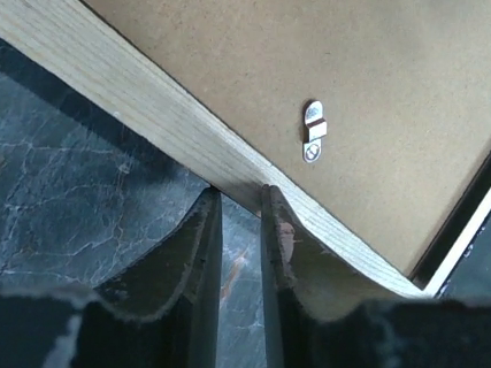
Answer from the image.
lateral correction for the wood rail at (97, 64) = Left 29 millimetres
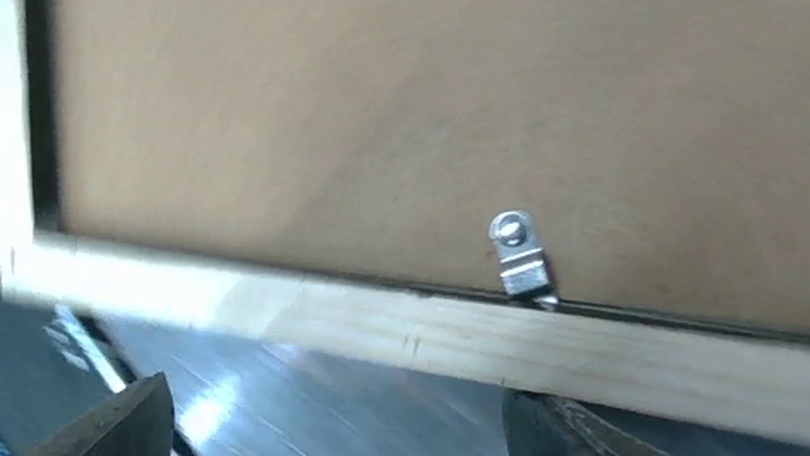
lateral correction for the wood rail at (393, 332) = Right 12 millimetres
